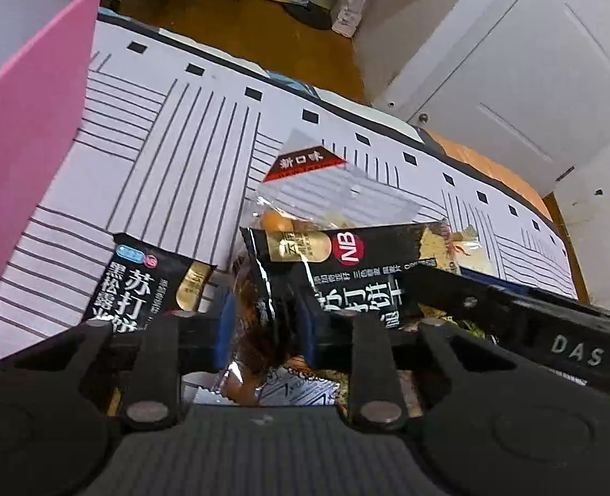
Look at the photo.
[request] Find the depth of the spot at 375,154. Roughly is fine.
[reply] The depth is 35 centimeters.
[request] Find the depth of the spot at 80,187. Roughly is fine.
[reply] The depth is 20 centimeters.
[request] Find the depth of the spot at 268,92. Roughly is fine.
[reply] The depth is 33 centimeters.
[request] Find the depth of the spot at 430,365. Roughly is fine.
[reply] The depth is 8 centimeters.
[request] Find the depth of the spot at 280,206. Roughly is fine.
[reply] The depth is 20 centimeters.
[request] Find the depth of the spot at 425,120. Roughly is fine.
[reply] The depth is 127 centimeters.
